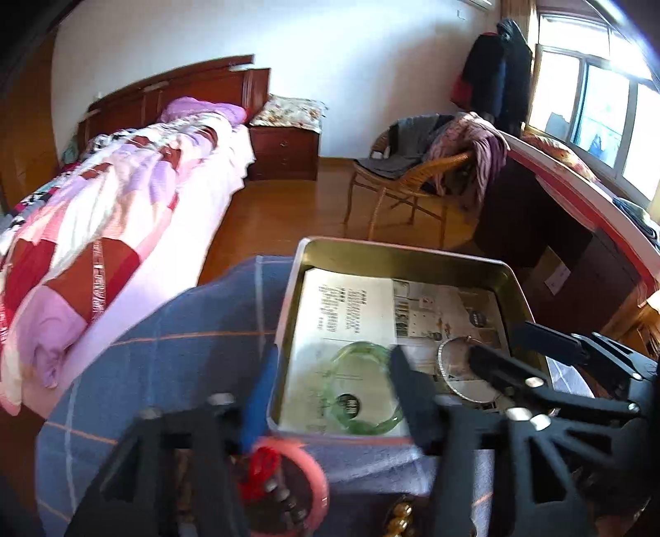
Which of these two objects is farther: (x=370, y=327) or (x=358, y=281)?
(x=358, y=281)

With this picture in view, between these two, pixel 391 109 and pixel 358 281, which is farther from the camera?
pixel 391 109

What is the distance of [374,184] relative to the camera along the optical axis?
3.270 feet

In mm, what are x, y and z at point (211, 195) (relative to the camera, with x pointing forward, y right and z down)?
(960, -524, -384)

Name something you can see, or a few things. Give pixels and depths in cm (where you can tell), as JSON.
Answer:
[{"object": "bed", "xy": [103, 198]}, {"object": "desk", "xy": [578, 207]}, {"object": "blue cloth", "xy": [165, 364], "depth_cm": 15.7}, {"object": "green bangle", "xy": [363, 390]}, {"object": "pink tin box", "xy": [510, 277], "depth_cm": 19.8}, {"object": "pink bangle", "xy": [316, 475]}]

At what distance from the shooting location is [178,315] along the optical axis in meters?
0.188

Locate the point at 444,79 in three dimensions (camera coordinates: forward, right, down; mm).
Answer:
(1597, 1028, -1885)

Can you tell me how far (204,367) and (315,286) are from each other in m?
0.116

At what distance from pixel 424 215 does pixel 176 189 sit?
58.49 inches

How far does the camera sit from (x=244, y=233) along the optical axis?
1354mm

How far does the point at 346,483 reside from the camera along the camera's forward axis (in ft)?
0.409

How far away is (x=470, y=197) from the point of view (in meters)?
0.859

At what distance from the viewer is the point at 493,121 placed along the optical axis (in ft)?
4.355

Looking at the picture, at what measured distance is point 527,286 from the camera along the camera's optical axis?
3.977 feet

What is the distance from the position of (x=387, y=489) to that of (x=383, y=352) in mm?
101

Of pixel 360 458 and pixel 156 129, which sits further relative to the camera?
pixel 156 129

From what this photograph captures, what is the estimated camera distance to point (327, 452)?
0.459 feet

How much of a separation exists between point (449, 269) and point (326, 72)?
2.188 meters
